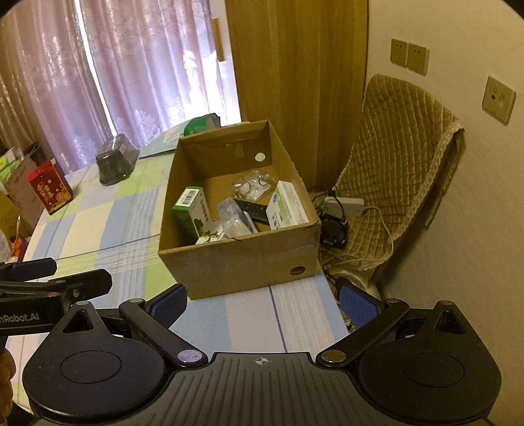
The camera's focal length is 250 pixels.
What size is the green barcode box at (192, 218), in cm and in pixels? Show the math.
Actual span ≈ 8.3 cm
Endpoints: (184, 189), (198, 237)
Span in the image = √((198 - 184)² + (237 - 189)²) = 50 px
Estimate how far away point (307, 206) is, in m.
0.34
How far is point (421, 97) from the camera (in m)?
0.49
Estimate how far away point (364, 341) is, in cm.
6.2
